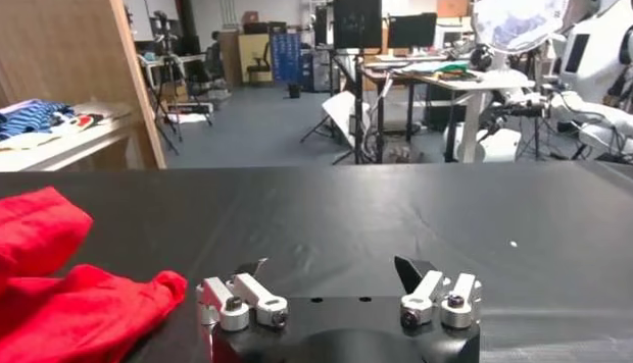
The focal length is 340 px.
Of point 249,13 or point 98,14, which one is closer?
point 98,14

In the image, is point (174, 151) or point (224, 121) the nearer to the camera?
point (174, 151)

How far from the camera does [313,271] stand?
0.349 m

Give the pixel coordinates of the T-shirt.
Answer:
(71, 309)

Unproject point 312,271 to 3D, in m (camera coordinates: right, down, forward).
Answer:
(-0.004, 0.094, 0.349)

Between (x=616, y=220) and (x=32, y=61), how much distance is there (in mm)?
1792

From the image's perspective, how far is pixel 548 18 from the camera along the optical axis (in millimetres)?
1257

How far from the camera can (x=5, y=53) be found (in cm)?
127.3

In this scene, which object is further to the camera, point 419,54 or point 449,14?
point 449,14

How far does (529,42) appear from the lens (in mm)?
1304

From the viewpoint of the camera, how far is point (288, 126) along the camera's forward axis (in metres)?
4.042

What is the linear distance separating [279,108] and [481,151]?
125.30 inches

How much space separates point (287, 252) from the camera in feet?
1.256

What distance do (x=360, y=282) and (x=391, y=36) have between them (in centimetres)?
380.3

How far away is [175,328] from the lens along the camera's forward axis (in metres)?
0.288

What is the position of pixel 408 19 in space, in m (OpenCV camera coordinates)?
(0.988, -1.729, 3.595)

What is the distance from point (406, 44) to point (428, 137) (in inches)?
42.19

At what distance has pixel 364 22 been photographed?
1.993 meters
